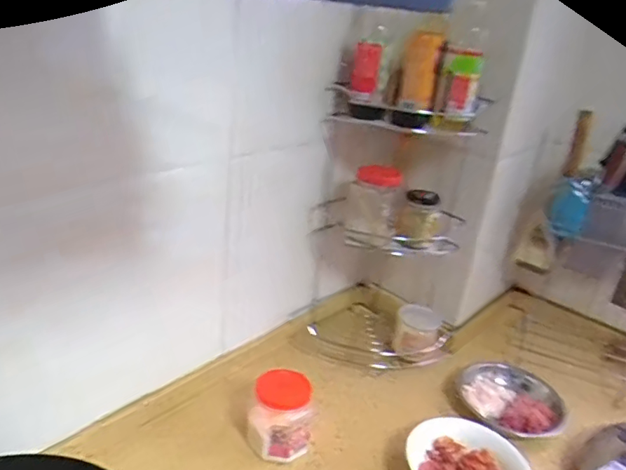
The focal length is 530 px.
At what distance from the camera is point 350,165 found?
3.595 feet

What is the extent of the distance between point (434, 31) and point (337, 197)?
35.6cm

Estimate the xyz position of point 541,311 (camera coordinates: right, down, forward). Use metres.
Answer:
(0.588, 0.196, 1.373)

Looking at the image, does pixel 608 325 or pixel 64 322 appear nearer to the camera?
pixel 64 322

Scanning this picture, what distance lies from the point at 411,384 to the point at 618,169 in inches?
25.80

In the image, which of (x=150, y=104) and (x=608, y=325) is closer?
(x=150, y=104)

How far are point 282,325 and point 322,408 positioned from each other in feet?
0.71

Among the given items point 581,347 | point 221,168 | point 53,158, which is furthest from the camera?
point 581,347

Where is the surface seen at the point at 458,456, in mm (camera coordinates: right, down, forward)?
(240, 366, 883)

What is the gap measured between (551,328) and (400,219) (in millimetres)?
563

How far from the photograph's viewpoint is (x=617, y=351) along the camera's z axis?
1221mm

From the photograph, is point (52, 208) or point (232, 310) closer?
point (52, 208)

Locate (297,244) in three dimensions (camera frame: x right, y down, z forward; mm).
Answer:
(-32, 20, 1119)

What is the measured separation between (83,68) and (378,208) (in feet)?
1.81

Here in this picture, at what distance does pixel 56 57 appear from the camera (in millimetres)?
699

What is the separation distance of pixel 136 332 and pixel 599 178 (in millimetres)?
987

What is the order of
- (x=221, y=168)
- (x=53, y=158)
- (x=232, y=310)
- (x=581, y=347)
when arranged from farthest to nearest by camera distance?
1. (x=581, y=347)
2. (x=232, y=310)
3. (x=221, y=168)
4. (x=53, y=158)

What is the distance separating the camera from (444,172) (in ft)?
3.74

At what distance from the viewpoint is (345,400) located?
1.03m

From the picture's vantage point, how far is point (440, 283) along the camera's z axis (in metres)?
1.20

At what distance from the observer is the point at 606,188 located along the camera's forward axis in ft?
3.80

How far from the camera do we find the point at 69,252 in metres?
0.74

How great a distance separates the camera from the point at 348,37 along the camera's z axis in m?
0.98
